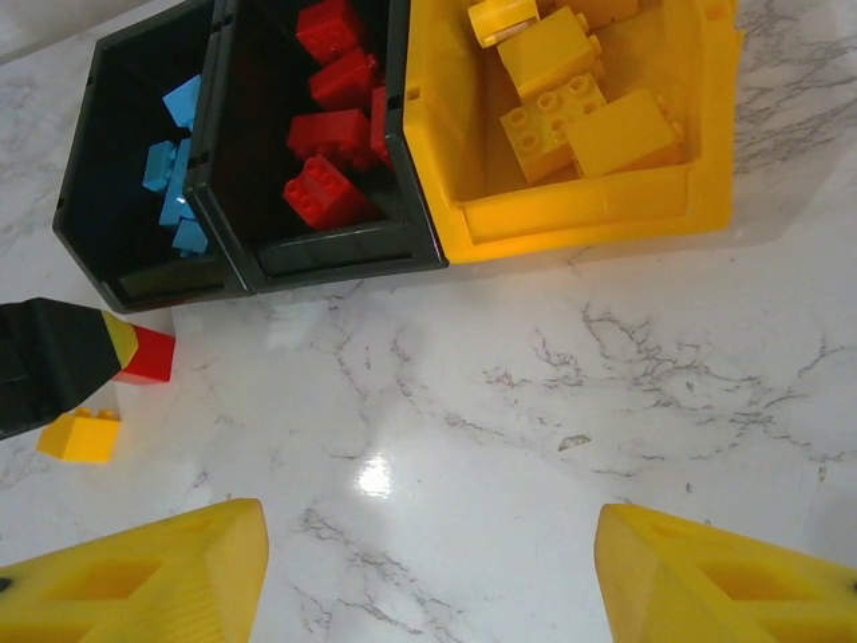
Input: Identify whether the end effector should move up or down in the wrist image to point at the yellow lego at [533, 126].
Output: Up, in its own frame.
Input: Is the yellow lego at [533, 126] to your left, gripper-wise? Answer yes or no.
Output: No
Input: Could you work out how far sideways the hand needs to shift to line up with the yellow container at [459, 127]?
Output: Best guess: 1.2 cm right.
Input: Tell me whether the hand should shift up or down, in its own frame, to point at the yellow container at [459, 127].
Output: The gripper should go up.
